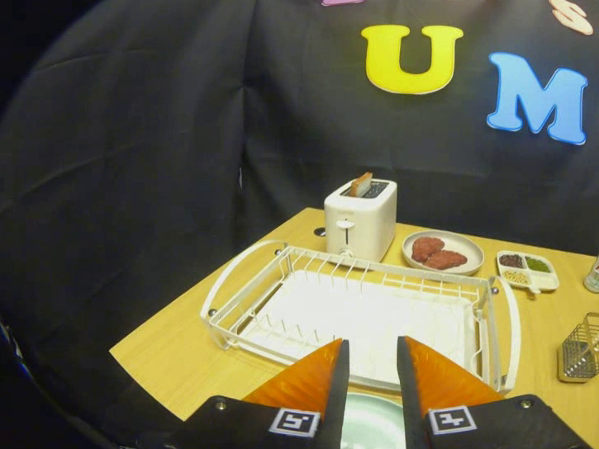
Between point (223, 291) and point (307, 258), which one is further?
point (307, 258)

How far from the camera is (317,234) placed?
2.434 ft

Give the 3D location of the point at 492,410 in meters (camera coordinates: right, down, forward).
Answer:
(0.053, 0.067, 0.047)

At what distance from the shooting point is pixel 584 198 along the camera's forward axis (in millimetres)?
485

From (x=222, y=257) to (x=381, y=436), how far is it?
36.26 inches

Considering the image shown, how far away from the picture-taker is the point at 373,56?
28.08 inches

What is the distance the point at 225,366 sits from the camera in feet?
1.101

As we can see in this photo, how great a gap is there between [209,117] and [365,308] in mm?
860

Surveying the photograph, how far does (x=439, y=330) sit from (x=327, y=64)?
3.094 ft

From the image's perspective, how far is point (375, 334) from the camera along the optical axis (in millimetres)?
361

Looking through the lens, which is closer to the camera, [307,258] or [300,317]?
[300,317]

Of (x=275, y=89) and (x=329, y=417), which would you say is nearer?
(x=329, y=417)

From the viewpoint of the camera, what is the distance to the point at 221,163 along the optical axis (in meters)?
0.957

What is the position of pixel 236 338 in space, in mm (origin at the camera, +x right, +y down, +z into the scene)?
(-95, 172, 333)

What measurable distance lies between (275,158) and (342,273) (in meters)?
0.648

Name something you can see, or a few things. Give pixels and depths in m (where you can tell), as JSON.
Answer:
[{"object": "small divided tray", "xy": [526, 269], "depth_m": 0.436}, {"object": "small metal wire basket", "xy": [590, 347]}, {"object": "white toaster", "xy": [359, 219], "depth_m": 0.505}, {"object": "white wire dish rack", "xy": [237, 316]}, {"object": "pale green plate", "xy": [374, 437], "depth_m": 0.196}, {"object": "wooden table", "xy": [171, 350], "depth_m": 0.365}]

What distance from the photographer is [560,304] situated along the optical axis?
32.5cm

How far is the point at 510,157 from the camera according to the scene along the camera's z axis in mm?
605
